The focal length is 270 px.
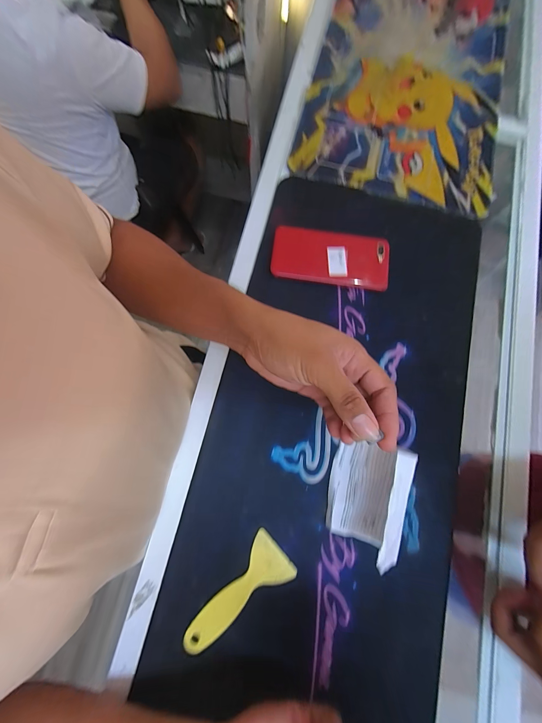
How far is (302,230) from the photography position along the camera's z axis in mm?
358

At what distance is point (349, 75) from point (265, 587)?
712 mm

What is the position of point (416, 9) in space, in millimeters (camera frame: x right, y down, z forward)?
(240, -580, 442)

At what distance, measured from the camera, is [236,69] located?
29.65 inches

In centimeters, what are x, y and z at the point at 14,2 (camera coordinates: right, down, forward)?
(-49.4, -69.1, 51.6)

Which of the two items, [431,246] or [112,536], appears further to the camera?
[431,246]

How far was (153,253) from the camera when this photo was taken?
11.31 inches

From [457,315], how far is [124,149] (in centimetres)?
106.0

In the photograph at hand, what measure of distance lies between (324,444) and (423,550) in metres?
0.168

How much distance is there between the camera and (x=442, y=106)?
416 millimetres

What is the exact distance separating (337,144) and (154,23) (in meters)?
0.699

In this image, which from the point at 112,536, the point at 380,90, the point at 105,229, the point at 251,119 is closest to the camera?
the point at 112,536

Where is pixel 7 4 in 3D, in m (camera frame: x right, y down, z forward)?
(-0.504, -0.683, 0.513)

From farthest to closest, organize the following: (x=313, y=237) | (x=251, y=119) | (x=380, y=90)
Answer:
1. (x=251, y=119)
2. (x=380, y=90)
3. (x=313, y=237)

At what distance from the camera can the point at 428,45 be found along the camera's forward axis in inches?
17.98

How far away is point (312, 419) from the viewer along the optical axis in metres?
0.315

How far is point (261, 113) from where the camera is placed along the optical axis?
845 mm

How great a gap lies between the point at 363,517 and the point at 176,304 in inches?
11.85

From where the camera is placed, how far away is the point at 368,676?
0.881 feet

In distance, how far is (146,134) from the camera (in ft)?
3.204

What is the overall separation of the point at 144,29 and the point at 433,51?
0.693 m

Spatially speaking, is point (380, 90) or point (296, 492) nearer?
point (296, 492)

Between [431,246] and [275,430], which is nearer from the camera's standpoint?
[275,430]
